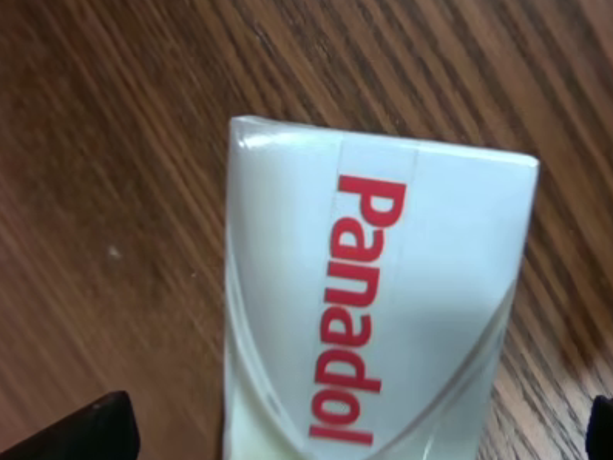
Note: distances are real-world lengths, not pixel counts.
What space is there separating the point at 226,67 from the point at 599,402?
100 mm

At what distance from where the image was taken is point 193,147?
0.117 meters

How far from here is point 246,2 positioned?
0.345ft

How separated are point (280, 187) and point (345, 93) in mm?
33

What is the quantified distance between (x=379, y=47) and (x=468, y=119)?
0.90 inches

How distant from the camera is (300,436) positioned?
90mm

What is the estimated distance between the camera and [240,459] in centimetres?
9.4

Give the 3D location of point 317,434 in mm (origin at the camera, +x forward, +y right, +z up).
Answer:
(89, 2, -36)

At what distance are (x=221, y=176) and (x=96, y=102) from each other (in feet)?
0.113

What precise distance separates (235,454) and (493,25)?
0.306 feet

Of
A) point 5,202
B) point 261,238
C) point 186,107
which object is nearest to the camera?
point 261,238

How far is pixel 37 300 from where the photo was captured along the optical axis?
0.474 feet

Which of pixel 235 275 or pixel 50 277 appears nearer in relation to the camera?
pixel 235 275

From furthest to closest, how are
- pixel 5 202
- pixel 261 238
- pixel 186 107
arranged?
1. pixel 5 202
2. pixel 186 107
3. pixel 261 238

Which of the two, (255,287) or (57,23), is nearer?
(255,287)

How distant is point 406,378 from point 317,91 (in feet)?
0.197

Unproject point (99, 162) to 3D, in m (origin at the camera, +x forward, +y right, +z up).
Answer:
(0.127, -0.048, 0.016)

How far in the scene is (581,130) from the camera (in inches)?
3.53

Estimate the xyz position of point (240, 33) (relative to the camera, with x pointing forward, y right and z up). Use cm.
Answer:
(10.7, -1.3, 4.1)

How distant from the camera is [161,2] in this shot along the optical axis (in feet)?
0.365

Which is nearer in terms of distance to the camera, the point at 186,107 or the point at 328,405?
the point at 328,405

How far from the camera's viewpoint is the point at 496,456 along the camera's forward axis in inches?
4.39

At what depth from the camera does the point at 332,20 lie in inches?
3.95
